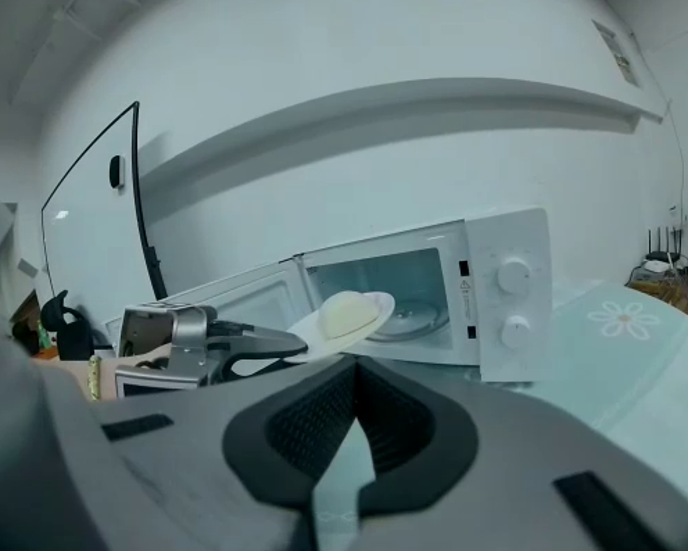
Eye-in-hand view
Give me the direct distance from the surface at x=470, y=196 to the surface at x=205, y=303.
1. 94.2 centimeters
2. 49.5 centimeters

1. 94.2 centimeters

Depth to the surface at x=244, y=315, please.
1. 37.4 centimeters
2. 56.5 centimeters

1. 37.4 centimeters

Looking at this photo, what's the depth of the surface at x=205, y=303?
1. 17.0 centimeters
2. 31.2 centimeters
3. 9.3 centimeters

2. 31.2 centimeters

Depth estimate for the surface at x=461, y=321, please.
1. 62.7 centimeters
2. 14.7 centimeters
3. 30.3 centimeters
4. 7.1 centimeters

3. 30.3 centimeters

